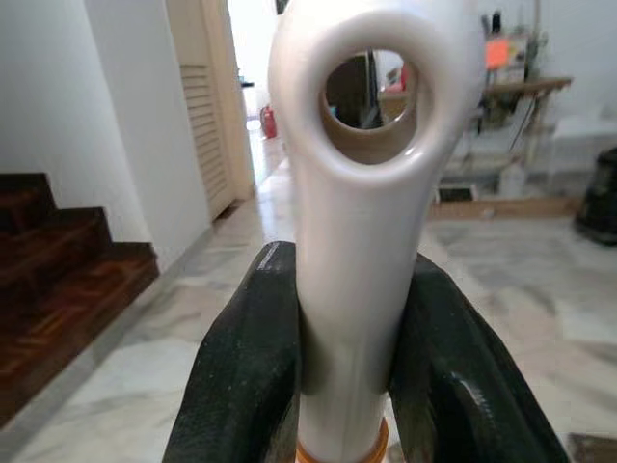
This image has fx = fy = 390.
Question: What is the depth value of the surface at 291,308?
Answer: Looks like 6.6 cm.

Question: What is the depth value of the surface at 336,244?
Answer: Looks like 6.0 cm.

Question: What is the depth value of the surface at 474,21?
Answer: Looks like 7.2 cm.

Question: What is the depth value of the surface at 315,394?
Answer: Looks like 7.8 cm.

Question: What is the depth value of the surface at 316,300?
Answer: Looks like 6.6 cm.

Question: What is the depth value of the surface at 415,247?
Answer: Looks like 6.5 cm.

